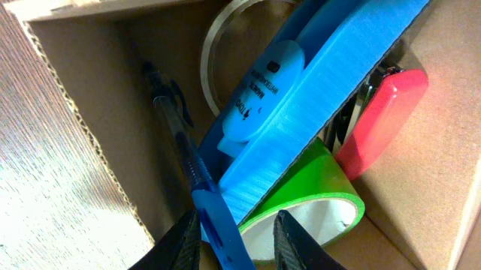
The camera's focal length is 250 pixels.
Would you say the box at [92, 37] is less than 4.1 cm from the gripper's fingertips? Return a boolean.
=> false
